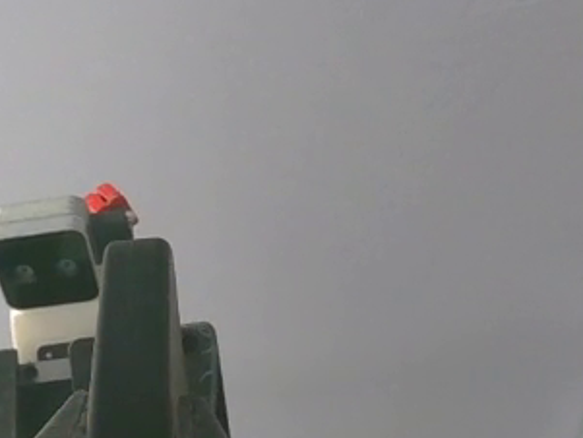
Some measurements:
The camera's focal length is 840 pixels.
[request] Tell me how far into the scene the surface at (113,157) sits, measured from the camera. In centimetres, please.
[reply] 73.0 centimeters
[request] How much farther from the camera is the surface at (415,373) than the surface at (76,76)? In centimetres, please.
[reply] 15.9 centimeters
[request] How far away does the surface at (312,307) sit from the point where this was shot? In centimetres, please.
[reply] 81.0 centimeters
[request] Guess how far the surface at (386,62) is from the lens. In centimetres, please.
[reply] 68.3 centimeters
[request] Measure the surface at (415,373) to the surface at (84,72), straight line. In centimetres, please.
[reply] 43.2 centimeters
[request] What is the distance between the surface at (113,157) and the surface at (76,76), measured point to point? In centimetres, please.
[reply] 7.8 centimeters
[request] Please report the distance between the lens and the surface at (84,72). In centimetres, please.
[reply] 68.9 centimeters
